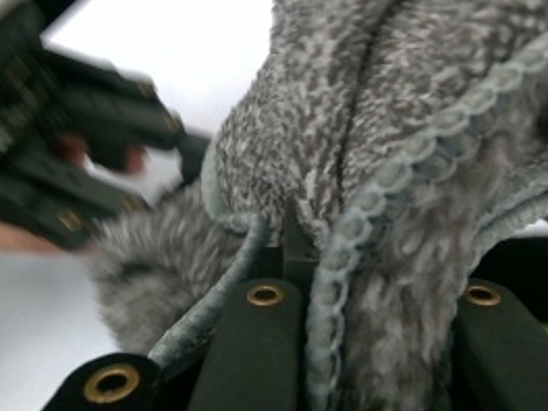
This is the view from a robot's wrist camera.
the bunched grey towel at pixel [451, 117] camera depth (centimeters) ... 6
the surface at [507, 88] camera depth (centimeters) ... 6
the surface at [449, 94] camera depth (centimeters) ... 6
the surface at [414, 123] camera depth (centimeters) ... 7
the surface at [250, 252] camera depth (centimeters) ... 10
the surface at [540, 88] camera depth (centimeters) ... 6
